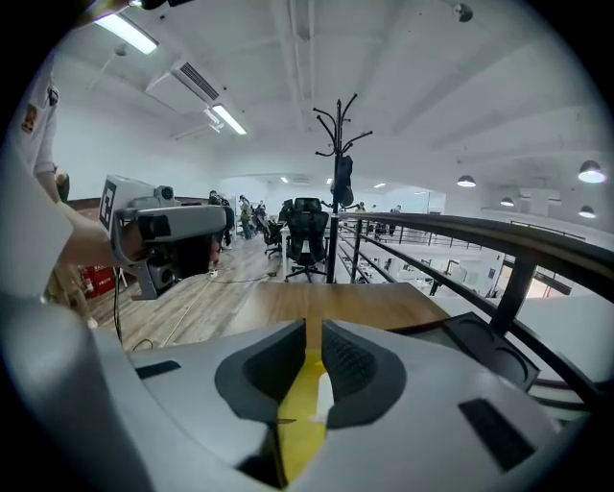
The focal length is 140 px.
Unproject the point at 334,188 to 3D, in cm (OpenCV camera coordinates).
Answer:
(16.0, -35.6, 81.0)

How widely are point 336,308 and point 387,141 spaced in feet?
17.853

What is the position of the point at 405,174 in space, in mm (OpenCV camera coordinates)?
(3356, -2564, 4099)

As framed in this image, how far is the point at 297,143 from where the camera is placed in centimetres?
398.2

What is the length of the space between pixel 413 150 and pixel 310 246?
5.092m

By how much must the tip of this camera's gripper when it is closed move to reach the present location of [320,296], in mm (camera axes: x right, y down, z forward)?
(51, 99, 348)

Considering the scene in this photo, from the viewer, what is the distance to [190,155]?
3.041m

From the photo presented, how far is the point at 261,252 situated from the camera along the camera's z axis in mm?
3724

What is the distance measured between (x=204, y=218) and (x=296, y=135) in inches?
203.13

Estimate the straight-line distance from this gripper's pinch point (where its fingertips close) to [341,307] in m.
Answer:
0.337

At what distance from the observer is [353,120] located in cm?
325.6

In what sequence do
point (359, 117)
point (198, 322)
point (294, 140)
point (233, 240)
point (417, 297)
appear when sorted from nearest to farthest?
point (417, 297)
point (198, 322)
point (359, 117)
point (294, 140)
point (233, 240)

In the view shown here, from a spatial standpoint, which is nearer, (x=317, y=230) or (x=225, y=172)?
(x=317, y=230)

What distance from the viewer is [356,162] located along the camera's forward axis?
13.226ft

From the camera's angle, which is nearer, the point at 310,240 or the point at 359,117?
the point at 310,240

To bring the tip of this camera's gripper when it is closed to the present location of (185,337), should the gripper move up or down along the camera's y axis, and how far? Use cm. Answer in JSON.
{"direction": "down", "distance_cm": 81.1}

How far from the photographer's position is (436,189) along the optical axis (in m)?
4.141

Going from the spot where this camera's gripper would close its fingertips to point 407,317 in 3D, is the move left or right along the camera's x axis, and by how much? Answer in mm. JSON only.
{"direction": "right", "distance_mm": 290}

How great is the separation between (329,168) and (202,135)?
163.10 inches

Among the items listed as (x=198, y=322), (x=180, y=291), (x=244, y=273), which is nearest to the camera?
(x=198, y=322)

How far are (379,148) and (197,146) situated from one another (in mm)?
5569

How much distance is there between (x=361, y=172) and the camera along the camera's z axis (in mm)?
4162

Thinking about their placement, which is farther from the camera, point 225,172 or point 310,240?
point 225,172

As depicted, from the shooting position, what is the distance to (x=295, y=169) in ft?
14.344

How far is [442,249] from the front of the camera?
4.405 m

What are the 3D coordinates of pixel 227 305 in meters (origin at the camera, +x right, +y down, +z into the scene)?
(-1.005, 0.706, 1.646)

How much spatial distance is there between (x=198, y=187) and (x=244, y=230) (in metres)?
2.086
